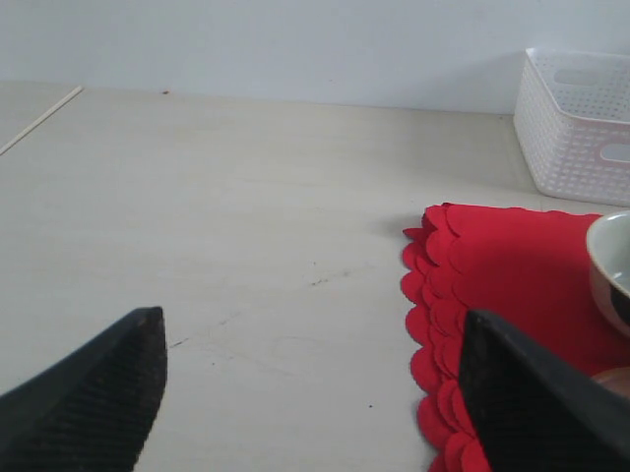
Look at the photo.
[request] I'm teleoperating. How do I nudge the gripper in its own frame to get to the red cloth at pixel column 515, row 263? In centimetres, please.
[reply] Right: 14.3 centimetres, down: 8.4 centimetres, forward: 21.5 centimetres
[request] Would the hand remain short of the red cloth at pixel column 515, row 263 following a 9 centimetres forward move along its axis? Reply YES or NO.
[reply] YES
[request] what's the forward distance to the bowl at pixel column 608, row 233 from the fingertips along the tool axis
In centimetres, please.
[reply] Around 20.0 centimetres
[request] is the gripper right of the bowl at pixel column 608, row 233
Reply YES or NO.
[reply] NO
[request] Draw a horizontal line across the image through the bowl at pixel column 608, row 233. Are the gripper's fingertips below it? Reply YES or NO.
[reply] YES
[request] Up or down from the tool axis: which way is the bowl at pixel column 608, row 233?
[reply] Down
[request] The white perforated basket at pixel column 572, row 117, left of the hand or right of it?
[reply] Right
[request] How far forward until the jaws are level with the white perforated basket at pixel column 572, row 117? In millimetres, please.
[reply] Around 302 millimetres
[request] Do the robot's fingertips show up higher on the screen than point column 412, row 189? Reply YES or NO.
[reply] NO
